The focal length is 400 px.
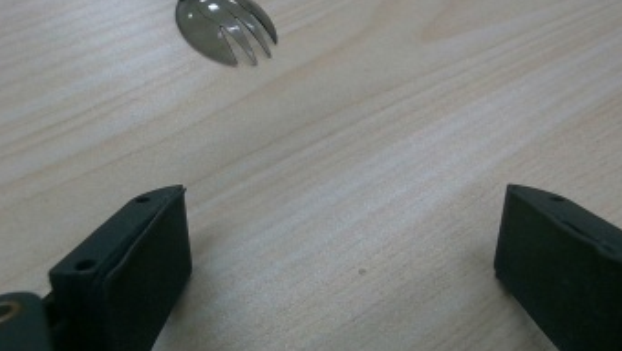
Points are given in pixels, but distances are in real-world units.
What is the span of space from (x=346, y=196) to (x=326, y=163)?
1.3cm

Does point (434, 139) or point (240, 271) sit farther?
point (434, 139)

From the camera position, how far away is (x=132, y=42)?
0.146 m

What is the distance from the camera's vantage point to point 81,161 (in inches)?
4.79

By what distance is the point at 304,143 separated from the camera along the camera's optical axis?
126 mm

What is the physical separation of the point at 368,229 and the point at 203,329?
0.169 feet

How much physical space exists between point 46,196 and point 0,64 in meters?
0.060

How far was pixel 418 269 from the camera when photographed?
108 mm

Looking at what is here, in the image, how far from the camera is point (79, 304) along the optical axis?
60 mm

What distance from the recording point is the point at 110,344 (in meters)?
0.062

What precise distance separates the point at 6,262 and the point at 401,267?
0.108 meters

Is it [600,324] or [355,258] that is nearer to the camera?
[600,324]

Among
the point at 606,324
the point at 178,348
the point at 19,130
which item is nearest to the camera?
the point at 606,324

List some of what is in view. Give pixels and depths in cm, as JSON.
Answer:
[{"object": "dark metal spork", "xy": [225, 22], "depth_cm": 14.9}]

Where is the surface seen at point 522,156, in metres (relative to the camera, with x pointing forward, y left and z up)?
(0.126, -0.068, 0.006)

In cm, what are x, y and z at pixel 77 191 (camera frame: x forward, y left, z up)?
(11.7, 6.9, -0.5)

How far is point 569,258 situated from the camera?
0.071 metres

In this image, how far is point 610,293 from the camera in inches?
2.48
